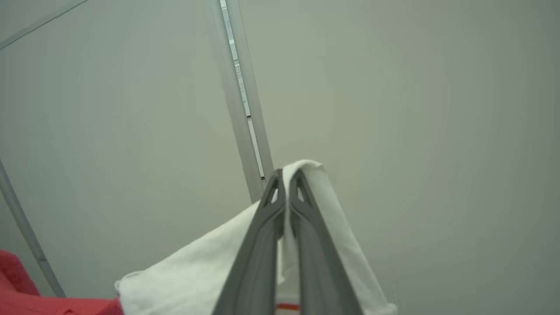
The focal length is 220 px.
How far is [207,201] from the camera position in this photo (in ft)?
1.99

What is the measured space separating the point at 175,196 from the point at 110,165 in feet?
0.77

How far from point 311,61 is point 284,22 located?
10.3 cm

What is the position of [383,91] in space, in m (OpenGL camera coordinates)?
(0.222, 0.138, -0.453)

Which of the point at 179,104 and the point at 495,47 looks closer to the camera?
the point at 495,47

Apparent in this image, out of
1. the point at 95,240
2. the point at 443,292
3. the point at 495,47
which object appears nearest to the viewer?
the point at 495,47

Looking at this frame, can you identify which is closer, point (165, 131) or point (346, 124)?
point (346, 124)

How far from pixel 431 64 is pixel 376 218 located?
1.174 ft

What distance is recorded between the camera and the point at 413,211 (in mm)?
501

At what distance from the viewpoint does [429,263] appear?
52.2 centimetres

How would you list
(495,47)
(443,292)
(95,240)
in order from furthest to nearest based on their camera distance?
(95,240), (443,292), (495,47)

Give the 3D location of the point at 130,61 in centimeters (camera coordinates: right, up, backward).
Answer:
(-39.6, 25.4, -56.2)

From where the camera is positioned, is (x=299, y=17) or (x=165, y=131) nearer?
(x=299, y=17)

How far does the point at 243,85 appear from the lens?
51.6cm

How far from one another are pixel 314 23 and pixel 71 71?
0.70 meters

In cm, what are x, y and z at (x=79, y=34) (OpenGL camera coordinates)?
(-56.4, 34.4, -57.6)

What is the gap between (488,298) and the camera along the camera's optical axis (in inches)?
20.16

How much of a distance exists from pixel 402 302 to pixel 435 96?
1.731ft

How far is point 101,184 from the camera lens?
67.2 centimetres

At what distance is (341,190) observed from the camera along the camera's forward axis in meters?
0.52

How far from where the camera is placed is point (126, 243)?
70.2 cm

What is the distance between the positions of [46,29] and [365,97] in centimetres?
93.2

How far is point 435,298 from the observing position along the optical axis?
53.9 cm
